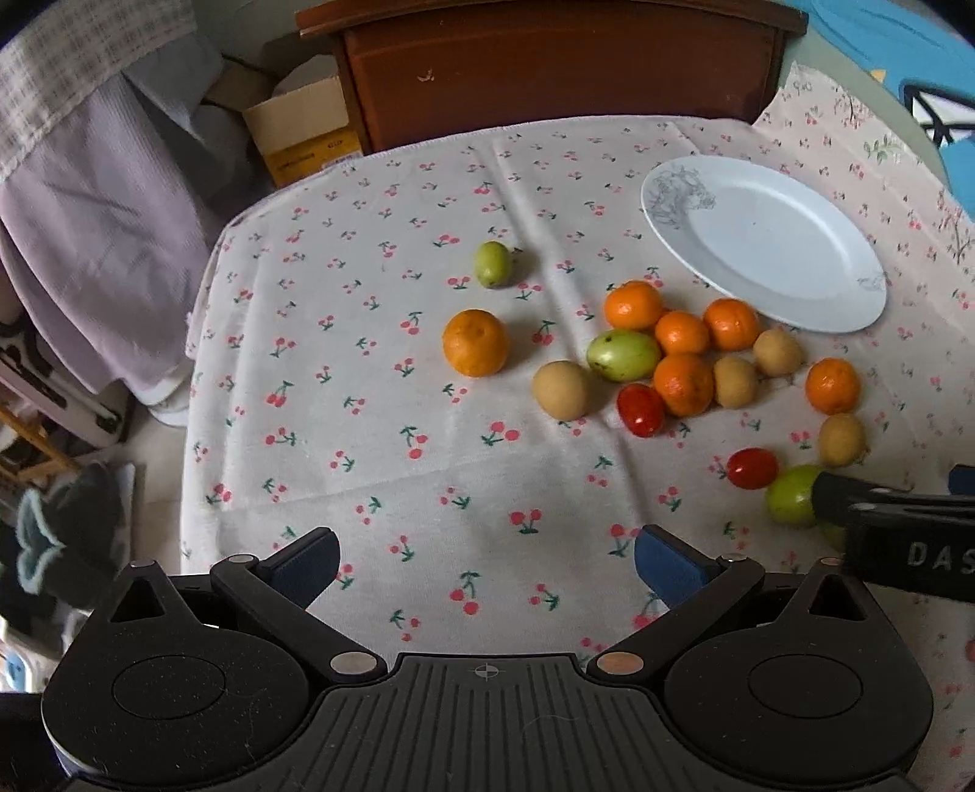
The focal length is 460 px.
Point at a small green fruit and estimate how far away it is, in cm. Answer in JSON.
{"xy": [492, 259], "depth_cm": 26.1}
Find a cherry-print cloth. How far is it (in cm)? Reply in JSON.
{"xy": [485, 523], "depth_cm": 20.1}
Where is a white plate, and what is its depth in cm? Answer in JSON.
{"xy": [749, 229], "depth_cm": 28.4}
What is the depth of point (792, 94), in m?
0.312
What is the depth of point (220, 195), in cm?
44.4
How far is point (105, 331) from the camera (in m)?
0.417
